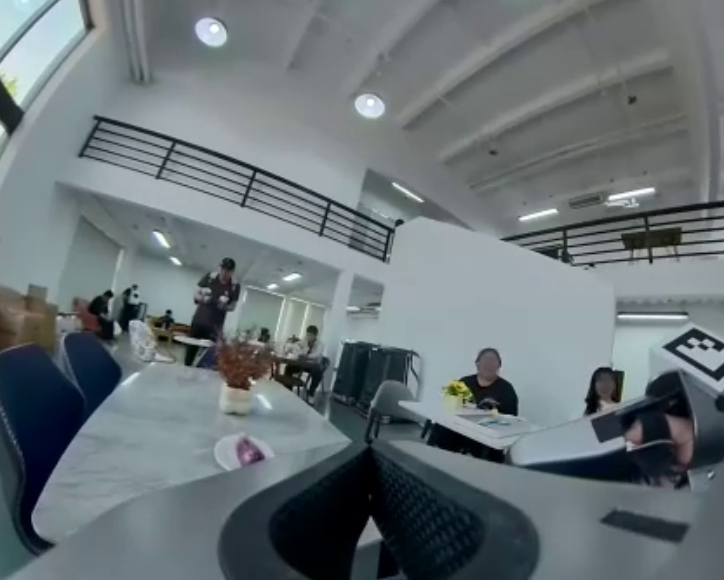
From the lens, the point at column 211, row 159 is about 4.0 meters away.
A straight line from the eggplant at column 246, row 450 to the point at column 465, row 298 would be 3.5 meters long.
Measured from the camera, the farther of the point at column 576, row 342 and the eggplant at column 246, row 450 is the point at column 576, row 342.
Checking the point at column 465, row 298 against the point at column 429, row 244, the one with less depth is the point at column 465, row 298.
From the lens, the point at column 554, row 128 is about 4.7 meters away.
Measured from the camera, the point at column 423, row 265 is 4.5 meters away.
